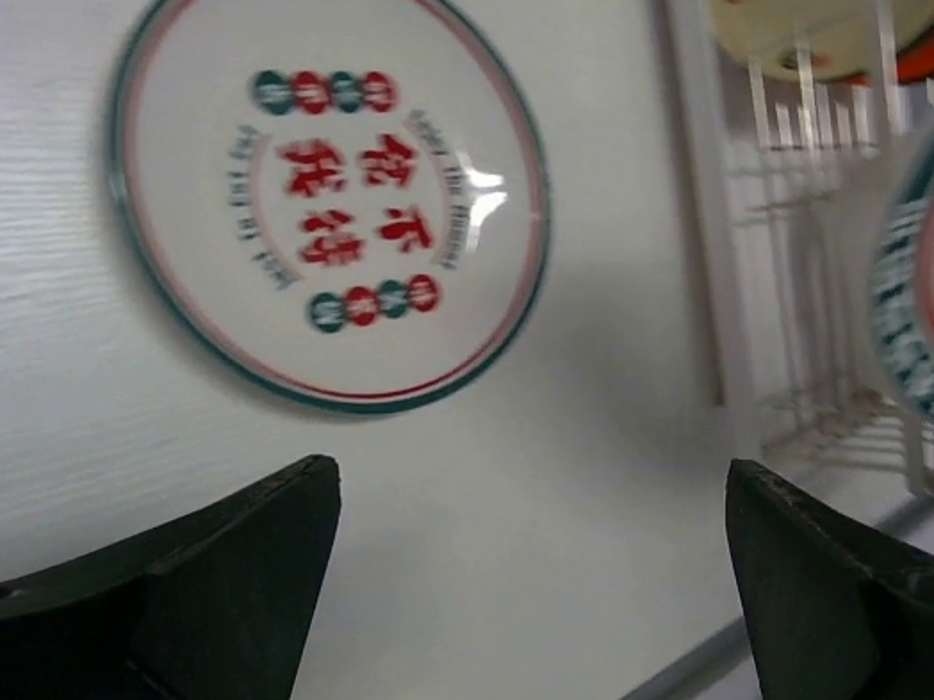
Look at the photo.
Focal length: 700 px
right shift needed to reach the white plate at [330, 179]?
nope

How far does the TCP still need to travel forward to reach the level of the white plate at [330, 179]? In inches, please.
about 7 in

